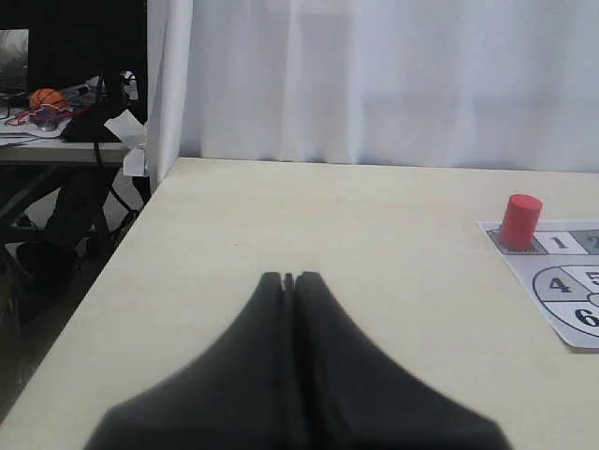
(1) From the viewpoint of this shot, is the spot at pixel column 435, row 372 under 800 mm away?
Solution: yes
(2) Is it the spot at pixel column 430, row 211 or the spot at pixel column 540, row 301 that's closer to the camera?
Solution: The spot at pixel column 540, row 301 is in front.
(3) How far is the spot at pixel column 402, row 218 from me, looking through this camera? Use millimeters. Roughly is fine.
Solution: Roughly 565 mm.
